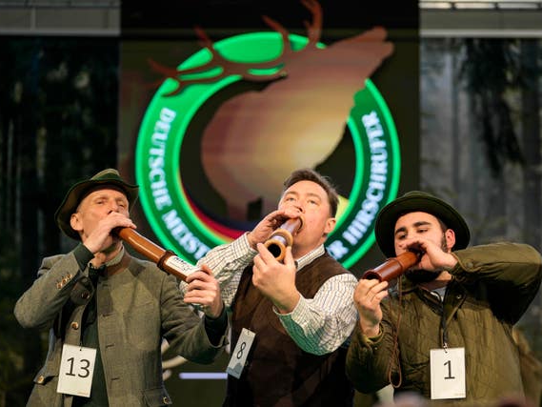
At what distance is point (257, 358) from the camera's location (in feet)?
23.7

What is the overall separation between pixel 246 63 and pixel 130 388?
18.8ft

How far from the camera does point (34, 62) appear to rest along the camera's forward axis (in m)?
13.3

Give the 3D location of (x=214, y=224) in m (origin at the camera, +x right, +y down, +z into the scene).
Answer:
(-0.36, 0.13, 12.32)

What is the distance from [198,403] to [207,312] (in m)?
5.22

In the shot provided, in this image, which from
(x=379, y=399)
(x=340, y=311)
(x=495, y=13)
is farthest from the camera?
(x=495, y=13)

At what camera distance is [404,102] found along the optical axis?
12451mm

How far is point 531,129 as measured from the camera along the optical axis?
12.9 metres

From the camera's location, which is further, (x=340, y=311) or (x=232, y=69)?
(x=232, y=69)

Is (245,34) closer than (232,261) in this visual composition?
No

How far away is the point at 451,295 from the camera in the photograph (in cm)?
701

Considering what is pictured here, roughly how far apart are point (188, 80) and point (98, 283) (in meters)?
5.20

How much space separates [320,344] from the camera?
6746mm

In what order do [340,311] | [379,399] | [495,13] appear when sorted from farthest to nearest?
[495,13]
[379,399]
[340,311]

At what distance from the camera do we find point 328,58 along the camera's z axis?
495 inches

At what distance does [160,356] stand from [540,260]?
1571mm

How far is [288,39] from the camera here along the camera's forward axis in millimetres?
12570

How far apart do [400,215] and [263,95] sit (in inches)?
209

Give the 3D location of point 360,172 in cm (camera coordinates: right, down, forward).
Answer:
(57, -19, 1230)

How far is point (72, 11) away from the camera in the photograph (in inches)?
516

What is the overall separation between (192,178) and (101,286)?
16.3 ft

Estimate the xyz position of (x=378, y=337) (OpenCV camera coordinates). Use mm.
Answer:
(365, 455, 6534)

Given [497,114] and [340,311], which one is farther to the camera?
[497,114]
